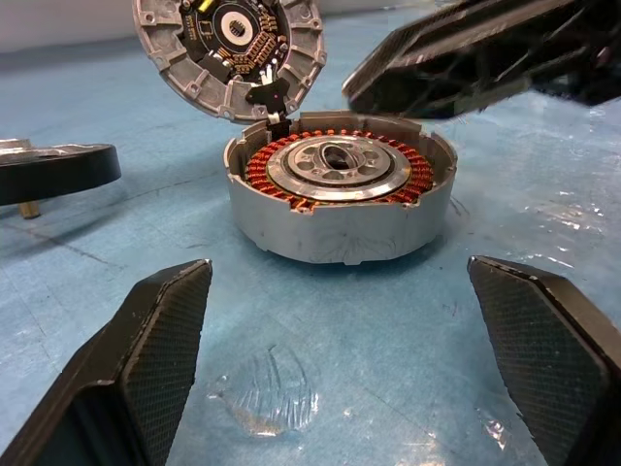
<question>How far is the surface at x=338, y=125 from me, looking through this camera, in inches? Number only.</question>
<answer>8.4</answer>
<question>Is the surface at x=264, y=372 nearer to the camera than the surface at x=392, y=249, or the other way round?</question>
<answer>surface at x=264, y=372</answer>
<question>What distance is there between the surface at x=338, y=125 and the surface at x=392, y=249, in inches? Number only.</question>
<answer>3.6</answer>
